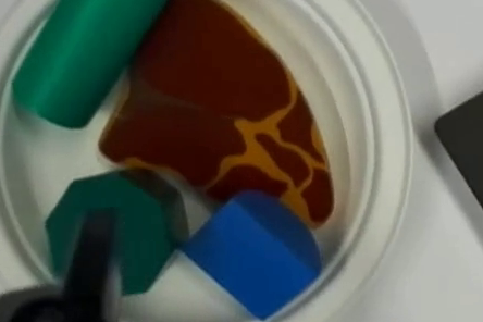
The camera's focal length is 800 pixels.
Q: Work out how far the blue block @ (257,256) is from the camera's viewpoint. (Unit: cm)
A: Its depth is about 24.5 centimeters.
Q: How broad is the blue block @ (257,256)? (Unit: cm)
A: It measures about 3.7 centimeters.
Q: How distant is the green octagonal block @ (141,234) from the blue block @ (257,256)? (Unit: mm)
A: They're about 36 millimeters apart.
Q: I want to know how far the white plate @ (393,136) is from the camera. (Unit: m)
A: Its depth is about 0.259 meters.
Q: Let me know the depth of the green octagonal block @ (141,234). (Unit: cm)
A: The green octagonal block @ (141,234) sits about 24.0 centimeters away.
